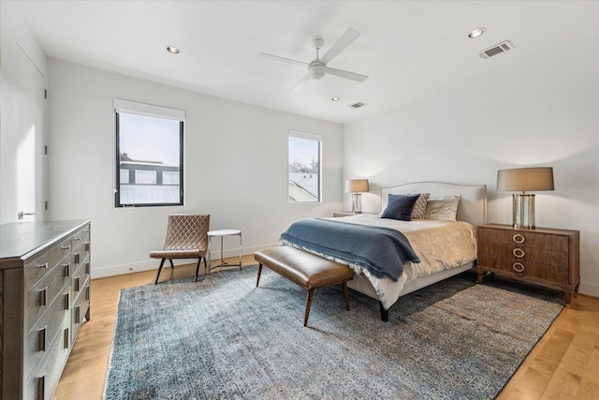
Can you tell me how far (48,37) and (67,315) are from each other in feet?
9.36

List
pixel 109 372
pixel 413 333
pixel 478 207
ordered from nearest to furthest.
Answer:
pixel 109 372 → pixel 413 333 → pixel 478 207

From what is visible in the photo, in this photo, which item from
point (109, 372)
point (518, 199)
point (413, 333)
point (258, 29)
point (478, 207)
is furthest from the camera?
point (478, 207)

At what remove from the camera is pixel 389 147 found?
15.7 ft

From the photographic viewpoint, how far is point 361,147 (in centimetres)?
534

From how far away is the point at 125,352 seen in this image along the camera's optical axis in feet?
5.79

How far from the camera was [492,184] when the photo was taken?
3.47 meters

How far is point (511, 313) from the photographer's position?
233cm

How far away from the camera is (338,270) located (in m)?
2.24

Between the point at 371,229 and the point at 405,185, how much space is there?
88.6 inches

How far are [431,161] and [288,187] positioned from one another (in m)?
2.58

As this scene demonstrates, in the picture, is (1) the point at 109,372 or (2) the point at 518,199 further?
(2) the point at 518,199

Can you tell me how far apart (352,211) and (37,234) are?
15.6 feet

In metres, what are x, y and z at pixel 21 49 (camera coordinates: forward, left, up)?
(2.29, 2.53, 1.38)

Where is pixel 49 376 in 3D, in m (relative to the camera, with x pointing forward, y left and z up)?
(1.23, 1.23, -0.87)

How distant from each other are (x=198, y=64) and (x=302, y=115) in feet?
7.95

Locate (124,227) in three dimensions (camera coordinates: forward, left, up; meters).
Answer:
(3.46, 2.41, -0.37)

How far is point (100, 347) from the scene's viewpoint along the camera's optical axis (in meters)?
1.85

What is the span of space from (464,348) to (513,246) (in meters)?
1.67

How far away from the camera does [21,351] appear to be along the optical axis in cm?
93

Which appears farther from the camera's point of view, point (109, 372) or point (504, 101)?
point (504, 101)

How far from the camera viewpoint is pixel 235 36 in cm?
253

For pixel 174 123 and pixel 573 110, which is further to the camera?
pixel 174 123
